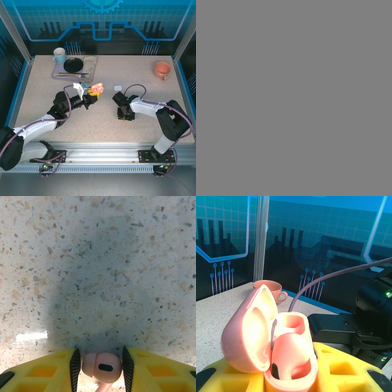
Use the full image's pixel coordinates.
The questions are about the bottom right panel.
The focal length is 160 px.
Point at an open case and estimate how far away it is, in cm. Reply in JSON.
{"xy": [255, 332], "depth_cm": 6.6}
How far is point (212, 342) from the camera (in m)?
0.436
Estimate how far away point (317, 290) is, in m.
0.767
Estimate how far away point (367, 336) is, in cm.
18.0
